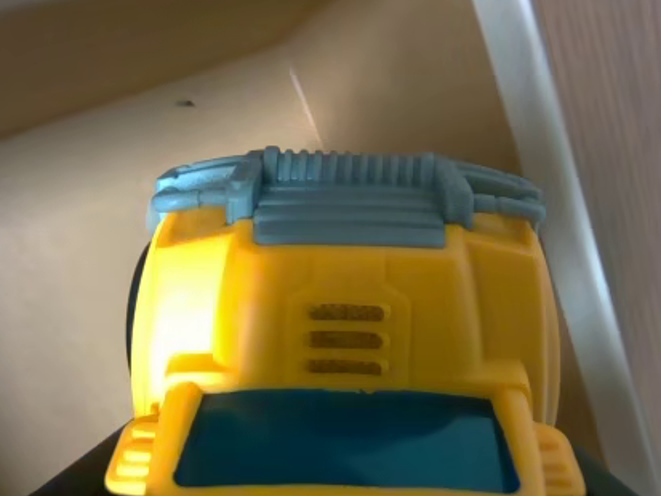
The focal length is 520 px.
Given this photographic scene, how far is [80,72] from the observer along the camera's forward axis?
0.391 ft

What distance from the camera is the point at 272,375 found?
0.065 meters

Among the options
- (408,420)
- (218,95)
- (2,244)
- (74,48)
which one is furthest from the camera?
(218,95)

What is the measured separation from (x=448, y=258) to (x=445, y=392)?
0.057ft

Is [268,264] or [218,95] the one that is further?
[218,95]

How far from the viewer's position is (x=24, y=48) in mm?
92

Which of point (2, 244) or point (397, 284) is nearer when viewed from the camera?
point (397, 284)

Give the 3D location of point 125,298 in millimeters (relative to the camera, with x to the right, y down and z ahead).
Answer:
(-64, 16, 164)

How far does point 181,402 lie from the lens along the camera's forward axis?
0.063m

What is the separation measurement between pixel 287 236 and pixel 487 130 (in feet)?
0.199

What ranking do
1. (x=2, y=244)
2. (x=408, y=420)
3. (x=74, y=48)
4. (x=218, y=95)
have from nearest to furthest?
(x=408, y=420), (x=74, y=48), (x=2, y=244), (x=218, y=95)

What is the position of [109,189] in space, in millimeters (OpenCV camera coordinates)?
(-68, -18, 160)

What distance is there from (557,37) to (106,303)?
8.50 inches

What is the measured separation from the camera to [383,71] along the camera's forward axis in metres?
0.132

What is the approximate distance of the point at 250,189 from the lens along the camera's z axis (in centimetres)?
7.0

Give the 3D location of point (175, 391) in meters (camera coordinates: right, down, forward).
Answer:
(-0.019, 0.018, 0.064)

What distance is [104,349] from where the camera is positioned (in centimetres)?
16.2

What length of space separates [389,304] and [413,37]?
2.87 inches

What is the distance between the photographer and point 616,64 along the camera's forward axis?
24.8 cm

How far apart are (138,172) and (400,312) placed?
0.124 metres

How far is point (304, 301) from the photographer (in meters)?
0.066

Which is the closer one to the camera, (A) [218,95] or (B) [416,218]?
(B) [416,218]

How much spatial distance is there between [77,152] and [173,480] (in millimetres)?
128
